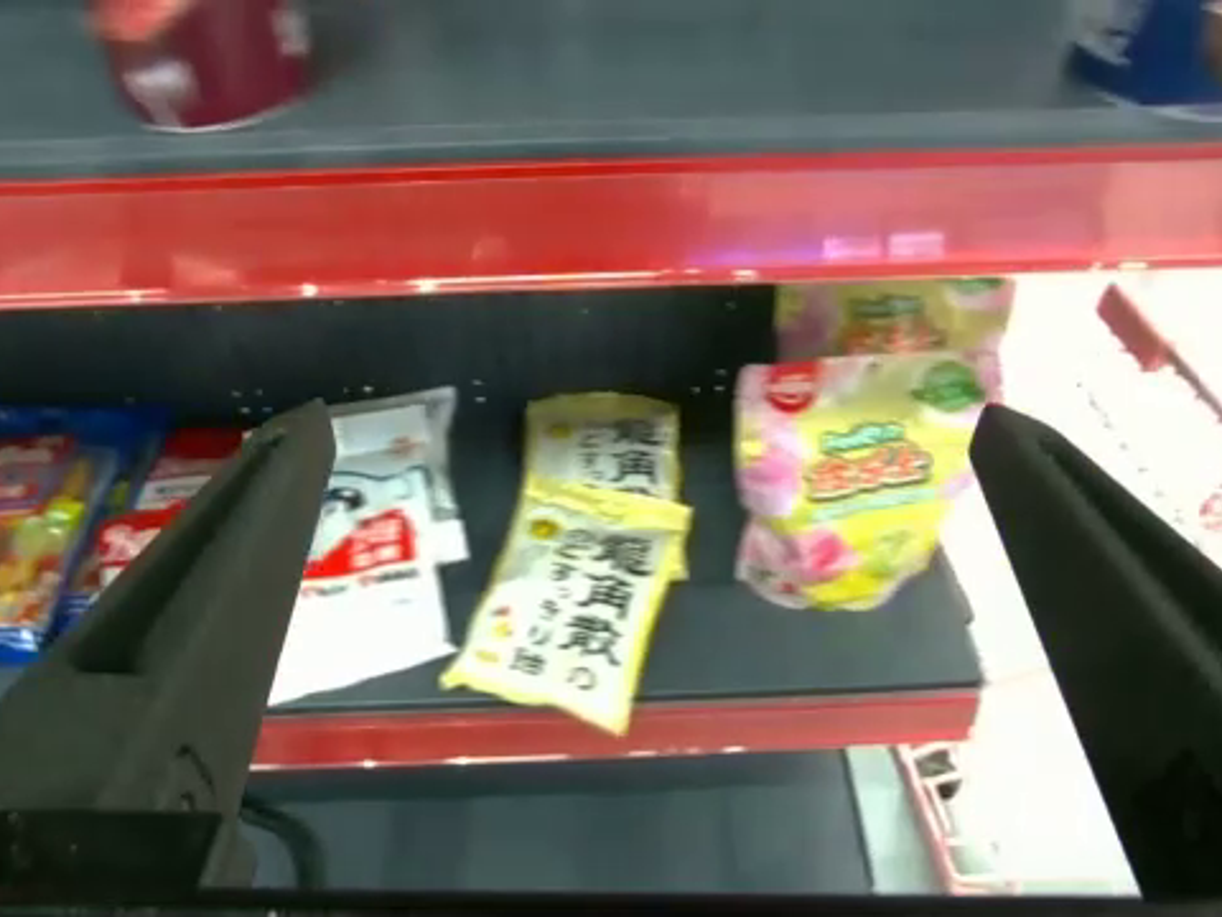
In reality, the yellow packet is 12 centimeters wide.
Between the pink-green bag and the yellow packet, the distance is 21 centimeters.
